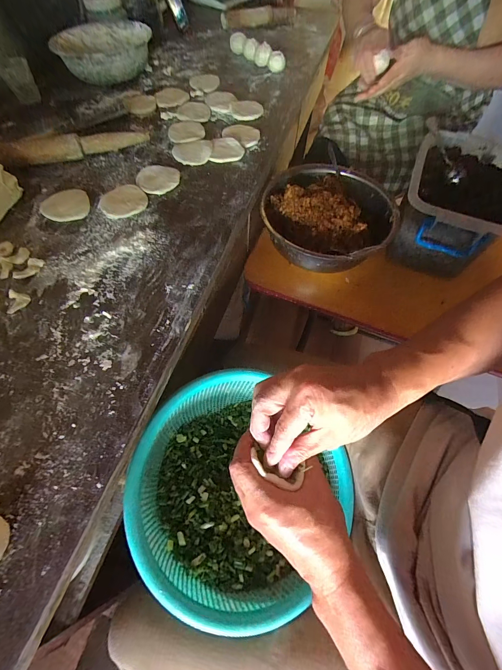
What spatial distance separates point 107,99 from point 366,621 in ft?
3.184

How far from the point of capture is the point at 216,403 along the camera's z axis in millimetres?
487

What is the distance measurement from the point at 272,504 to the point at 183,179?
52.3 centimetres

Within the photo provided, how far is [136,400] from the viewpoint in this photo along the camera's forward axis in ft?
1.060

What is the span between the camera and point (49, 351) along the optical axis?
349 millimetres

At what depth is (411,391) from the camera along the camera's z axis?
0.264 meters

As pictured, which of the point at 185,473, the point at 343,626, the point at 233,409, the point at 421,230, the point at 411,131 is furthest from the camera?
the point at 411,131

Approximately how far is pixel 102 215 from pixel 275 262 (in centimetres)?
35.6

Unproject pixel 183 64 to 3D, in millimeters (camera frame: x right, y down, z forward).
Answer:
(-181, -722, 796)

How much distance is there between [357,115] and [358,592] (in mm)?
1007

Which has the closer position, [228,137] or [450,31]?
[228,137]

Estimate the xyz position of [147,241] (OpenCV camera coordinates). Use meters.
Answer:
(-0.156, -0.141, 0.449)

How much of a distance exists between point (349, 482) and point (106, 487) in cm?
30.3

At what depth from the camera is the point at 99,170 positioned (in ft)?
1.788

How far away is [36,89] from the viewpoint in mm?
682

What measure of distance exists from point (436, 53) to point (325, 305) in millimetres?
567

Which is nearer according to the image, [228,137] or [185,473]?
[185,473]

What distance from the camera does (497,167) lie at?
0.640 metres

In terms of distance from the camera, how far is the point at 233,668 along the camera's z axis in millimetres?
313

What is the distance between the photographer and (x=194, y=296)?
15.58 inches

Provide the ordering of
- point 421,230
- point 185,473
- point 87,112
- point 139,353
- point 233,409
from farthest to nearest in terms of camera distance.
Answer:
1. point 87,112
2. point 421,230
3. point 233,409
4. point 185,473
5. point 139,353

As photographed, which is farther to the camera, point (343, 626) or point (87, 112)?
point (87, 112)

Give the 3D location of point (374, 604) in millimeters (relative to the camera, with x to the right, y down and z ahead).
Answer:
(96, 210, 232)
